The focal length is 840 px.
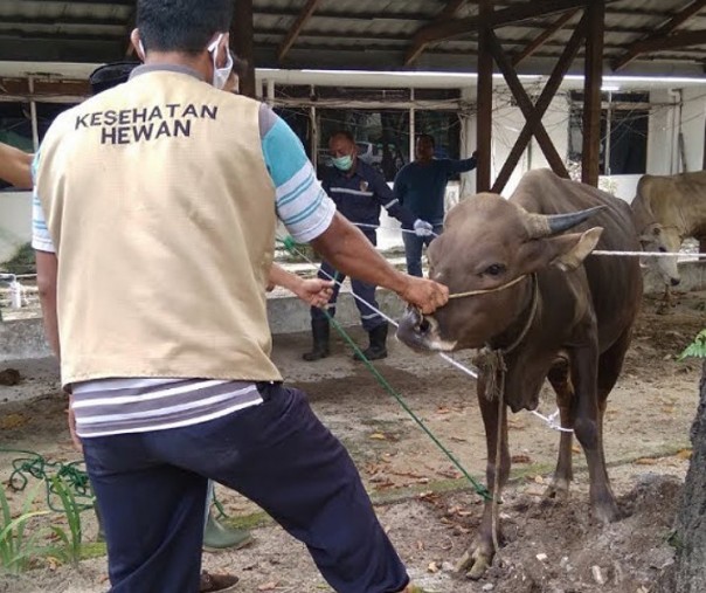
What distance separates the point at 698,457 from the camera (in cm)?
260

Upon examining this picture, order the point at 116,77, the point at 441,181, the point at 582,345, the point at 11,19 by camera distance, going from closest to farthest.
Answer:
the point at 116,77 → the point at 582,345 → the point at 11,19 → the point at 441,181

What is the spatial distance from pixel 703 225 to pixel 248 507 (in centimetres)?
874

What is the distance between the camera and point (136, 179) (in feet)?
5.89

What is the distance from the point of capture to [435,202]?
922 centimetres

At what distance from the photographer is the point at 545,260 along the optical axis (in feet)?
9.92

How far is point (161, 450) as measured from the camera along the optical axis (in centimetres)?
185

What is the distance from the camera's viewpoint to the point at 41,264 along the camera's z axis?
2.09 m

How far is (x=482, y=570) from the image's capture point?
3.45 meters

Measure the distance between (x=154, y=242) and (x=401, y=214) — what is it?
6.01 metres

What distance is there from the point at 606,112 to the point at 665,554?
1293 centimetres

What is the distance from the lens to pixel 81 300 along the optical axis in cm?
186

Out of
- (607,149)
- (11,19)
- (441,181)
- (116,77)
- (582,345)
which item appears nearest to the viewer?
(116,77)

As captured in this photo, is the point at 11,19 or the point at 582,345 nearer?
the point at 582,345

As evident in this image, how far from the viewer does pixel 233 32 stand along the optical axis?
6.28 metres

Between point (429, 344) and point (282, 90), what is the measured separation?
9900mm

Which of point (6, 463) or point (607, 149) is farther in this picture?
point (607, 149)

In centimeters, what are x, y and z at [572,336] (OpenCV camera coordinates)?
(92, 17, 350)

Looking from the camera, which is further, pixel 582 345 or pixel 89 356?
pixel 582 345

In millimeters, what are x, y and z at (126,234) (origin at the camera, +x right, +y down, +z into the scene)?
(-485, -133, 1794)

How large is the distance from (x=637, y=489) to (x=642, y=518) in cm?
32

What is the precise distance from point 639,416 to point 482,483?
192 centimetres

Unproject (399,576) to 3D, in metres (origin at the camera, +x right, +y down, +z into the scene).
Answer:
(0.11, 0.70, 2.08)
